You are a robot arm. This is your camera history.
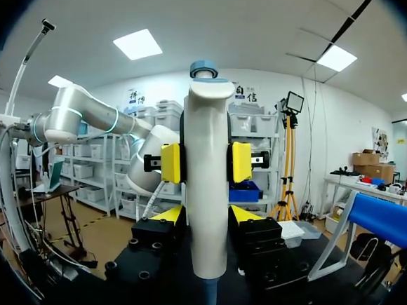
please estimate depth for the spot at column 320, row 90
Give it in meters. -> 2.08 meters.
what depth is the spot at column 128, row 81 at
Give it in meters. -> 2.55 meters.
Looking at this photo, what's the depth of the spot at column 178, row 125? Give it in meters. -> 2.07 meters.
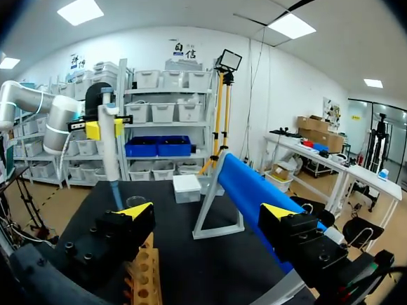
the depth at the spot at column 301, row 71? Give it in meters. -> 2.51 meters.
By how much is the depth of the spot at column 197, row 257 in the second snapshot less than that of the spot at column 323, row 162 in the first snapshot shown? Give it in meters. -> 1.74 meters.
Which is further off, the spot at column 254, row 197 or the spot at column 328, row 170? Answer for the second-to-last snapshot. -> The spot at column 328, row 170.
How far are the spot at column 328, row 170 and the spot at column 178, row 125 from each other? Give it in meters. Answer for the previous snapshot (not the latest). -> 2.80 meters.
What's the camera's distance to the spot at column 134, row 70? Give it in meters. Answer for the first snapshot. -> 2.25 meters.
